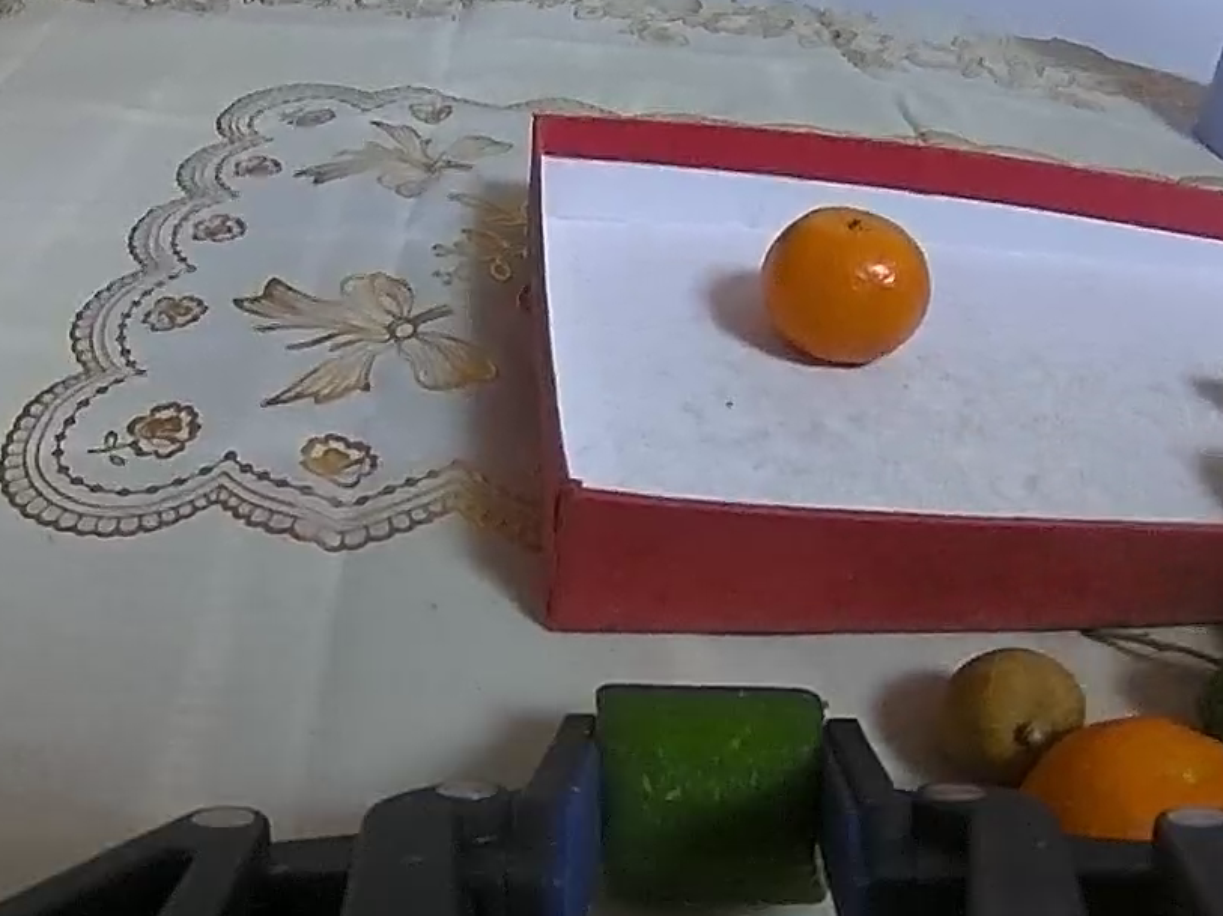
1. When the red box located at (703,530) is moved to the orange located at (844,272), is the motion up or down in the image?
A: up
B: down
A
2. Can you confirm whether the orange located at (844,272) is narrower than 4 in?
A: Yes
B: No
A
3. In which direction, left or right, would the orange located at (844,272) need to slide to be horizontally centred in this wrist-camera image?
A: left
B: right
A
